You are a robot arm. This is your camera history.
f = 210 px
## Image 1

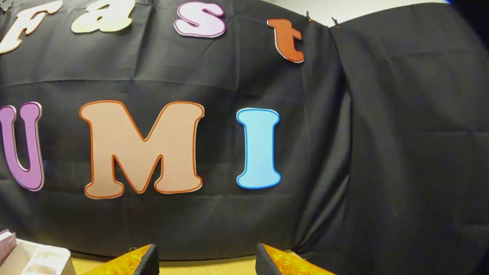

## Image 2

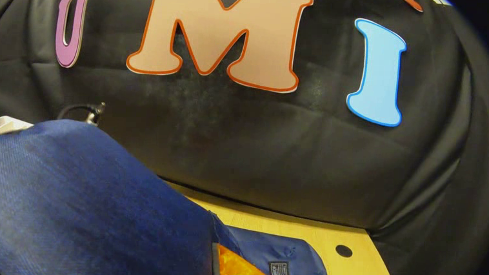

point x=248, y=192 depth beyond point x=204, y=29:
12.5 centimeters
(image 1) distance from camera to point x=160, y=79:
56.0 centimeters
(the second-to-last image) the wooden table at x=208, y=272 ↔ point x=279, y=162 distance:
50.4 centimeters
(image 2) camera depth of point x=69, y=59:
37.4 centimeters
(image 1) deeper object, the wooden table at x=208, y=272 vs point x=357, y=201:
point x=357, y=201
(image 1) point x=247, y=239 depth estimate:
65.6 centimeters
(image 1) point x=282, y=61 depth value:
77.0 centimeters
